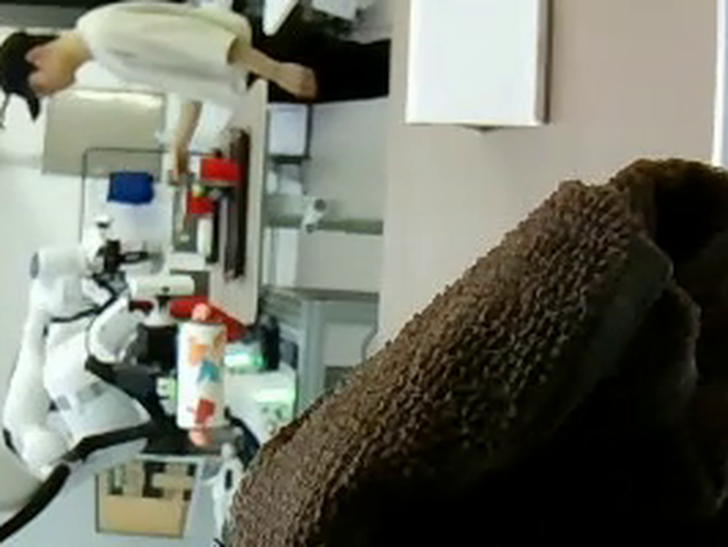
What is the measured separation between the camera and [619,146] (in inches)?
25.35

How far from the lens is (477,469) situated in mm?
123

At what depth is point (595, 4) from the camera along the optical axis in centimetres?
68.6

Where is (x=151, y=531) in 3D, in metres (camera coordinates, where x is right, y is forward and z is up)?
(-0.721, 3.322, -0.893)

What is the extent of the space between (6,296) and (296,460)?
593.8 cm

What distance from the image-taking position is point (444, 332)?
127 mm

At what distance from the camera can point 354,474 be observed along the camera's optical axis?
4.75 inches

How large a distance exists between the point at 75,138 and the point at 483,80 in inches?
212.38

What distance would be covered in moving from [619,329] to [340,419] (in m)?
0.038

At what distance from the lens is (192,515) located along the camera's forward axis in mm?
3375

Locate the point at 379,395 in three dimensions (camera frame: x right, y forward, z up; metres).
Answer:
(0.002, 0.126, -0.015)

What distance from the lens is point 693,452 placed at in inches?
5.67

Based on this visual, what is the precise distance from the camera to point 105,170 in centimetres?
589.7

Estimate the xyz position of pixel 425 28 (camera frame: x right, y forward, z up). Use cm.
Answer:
(5.3, 80.3, 19.9)

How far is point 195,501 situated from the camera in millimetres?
3355
